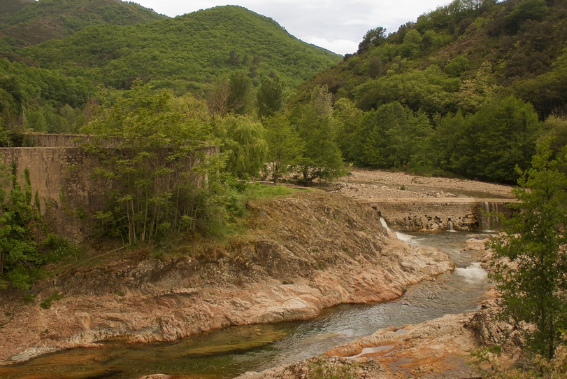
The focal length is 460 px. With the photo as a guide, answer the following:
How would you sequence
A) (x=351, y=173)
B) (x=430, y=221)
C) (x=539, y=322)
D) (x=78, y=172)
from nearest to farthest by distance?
1. (x=539, y=322)
2. (x=78, y=172)
3. (x=430, y=221)
4. (x=351, y=173)

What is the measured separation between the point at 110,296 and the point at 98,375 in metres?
3.55

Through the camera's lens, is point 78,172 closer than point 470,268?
Yes

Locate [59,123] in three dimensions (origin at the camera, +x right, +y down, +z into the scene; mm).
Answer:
(-29814, -8712, 63050)

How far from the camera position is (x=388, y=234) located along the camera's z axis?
2442 centimetres

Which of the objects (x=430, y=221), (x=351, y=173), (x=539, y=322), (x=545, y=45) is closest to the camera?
(x=539, y=322)

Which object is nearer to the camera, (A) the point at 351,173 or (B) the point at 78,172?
(B) the point at 78,172

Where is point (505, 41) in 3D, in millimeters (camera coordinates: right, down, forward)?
(34364, -22850, 71650)

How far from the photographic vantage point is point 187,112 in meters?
21.1

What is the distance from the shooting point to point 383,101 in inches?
2691

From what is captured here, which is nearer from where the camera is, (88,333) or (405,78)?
(88,333)

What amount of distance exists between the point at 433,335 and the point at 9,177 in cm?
1417

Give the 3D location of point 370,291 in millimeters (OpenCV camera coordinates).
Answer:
(3461, 4044, 18323)

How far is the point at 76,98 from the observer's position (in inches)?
2905

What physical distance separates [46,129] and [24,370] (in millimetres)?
48329

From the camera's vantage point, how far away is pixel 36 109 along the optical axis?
6122 cm

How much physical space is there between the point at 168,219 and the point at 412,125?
4263cm

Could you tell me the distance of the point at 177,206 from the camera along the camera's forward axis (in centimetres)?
1767

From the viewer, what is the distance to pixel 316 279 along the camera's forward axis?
18.2 metres

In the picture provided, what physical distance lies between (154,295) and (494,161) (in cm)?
3698

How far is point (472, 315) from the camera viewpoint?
47.9 ft

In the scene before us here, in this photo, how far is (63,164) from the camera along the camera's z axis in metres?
16.4

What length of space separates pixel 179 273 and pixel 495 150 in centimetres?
3603
